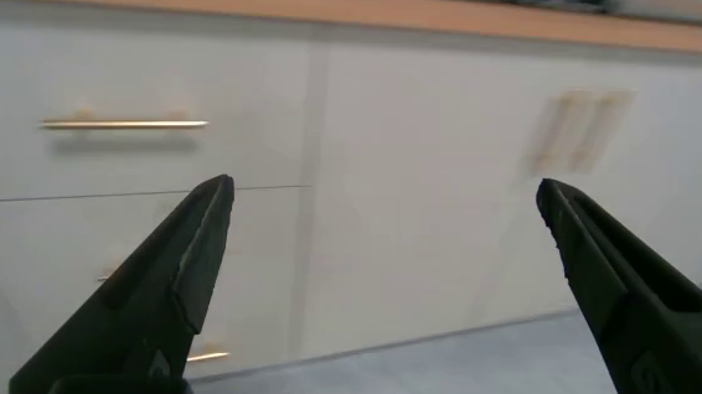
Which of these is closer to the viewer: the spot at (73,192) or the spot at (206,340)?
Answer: The spot at (73,192), it seems.
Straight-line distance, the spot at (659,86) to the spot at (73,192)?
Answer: roughly 0.922 m
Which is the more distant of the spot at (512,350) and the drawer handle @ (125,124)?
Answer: the spot at (512,350)
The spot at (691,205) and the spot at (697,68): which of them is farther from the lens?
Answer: The spot at (691,205).
